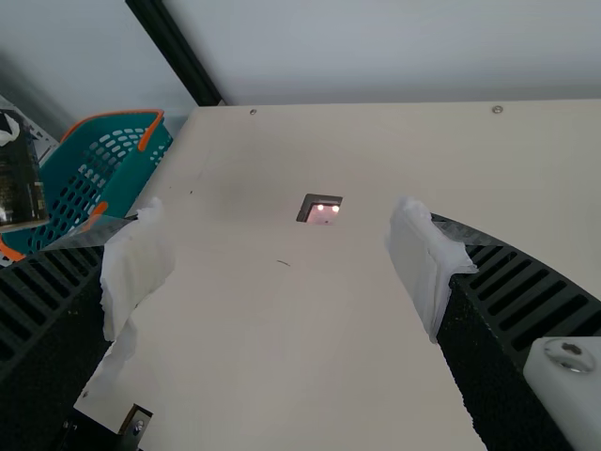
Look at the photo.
distance camera to the surface at (359, 395) ... 41 centimeters
the surface at (515, 222) observed depth ... 44 centimeters
which nearer the surface at (163, 424) vs the surface at (55, 101) ... the surface at (163, 424)
distant one of the surface at (48, 81), the surface at (224, 23) ... the surface at (48, 81)
lens-to-surface at (354, 237) distance ... 51 centimeters
